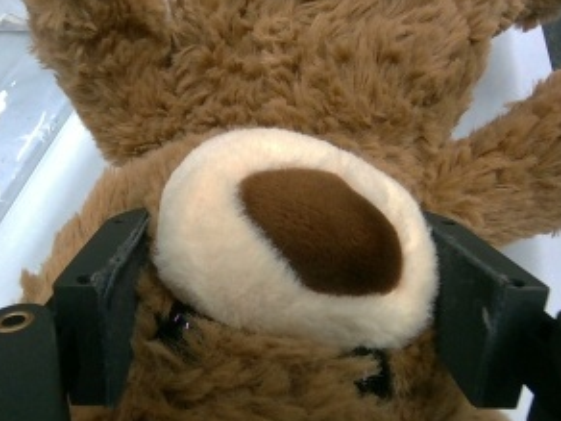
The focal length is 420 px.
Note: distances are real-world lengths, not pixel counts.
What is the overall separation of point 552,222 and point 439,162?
0.115ft

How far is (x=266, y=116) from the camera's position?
14.1 centimetres

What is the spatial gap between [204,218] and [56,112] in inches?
8.72

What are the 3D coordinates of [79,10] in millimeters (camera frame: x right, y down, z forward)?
(-63, -63, 124)

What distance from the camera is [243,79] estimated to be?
0.14 meters

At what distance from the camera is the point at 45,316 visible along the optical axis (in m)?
0.06

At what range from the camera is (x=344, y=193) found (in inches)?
3.73

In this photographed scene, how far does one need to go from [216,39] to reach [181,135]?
0.04 m

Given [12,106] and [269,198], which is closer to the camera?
[269,198]

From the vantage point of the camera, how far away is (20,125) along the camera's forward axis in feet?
0.82

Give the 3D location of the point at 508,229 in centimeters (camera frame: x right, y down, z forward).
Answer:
(6.6, 0.6, 12.8)

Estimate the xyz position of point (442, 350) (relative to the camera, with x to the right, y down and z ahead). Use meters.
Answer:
(0.033, 0.029, 0.089)

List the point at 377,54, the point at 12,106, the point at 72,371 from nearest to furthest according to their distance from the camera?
the point at 72,371
the point at 377,54
the point at 12,106

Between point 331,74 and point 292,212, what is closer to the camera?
point 292,212

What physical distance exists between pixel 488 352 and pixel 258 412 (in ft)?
0.15

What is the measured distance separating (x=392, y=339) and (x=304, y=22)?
0.10 meters

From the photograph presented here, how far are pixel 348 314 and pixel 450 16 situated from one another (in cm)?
10.3

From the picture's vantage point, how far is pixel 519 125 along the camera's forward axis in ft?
0.41

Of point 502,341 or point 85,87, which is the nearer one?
point 502,341

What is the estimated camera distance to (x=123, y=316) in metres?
0.08

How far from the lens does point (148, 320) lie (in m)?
0.09

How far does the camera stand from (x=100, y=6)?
124 millimetres

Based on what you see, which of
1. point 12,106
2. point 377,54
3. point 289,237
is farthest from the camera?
point 12,106
